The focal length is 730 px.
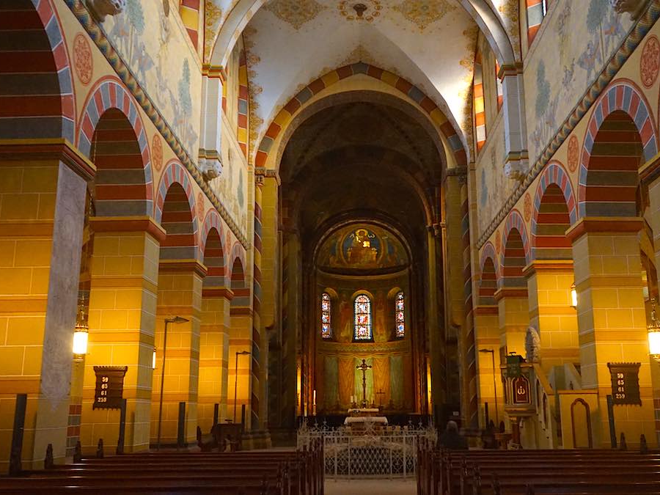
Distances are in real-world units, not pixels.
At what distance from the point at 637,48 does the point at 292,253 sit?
18142 millimetres

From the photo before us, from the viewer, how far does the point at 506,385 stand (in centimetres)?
1361

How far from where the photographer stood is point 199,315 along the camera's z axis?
13.3m

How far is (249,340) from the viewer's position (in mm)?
17841

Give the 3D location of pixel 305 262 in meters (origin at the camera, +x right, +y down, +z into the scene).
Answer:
(-1.04, 0.63, 30.96)

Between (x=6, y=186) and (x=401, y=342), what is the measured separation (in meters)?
28.7

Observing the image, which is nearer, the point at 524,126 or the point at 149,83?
the point at 149,83

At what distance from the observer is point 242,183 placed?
1779cm

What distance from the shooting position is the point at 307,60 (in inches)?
710

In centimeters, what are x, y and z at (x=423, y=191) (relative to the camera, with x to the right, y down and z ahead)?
(329, -196, 2539)

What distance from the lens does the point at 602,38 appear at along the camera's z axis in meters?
9.14

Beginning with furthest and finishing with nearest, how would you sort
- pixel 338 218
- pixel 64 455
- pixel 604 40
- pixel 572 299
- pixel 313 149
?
pixel 338 218 > pixel 313 149 > pixel 572 299 > pixel 604 40 > pixel 64 455

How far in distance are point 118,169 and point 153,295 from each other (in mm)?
1808

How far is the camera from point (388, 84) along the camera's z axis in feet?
64.0

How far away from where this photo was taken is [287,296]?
24.4 m

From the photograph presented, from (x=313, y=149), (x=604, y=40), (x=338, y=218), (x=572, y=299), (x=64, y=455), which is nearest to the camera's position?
(x=64, y=455)

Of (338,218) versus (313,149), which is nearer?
(313,149)

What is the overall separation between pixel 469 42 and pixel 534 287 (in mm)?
7306

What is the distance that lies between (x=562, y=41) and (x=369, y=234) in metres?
25.1

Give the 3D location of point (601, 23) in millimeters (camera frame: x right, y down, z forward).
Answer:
(3481, -2867, 9166)

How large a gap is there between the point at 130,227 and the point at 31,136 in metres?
2.75

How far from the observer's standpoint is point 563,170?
10.9 metres
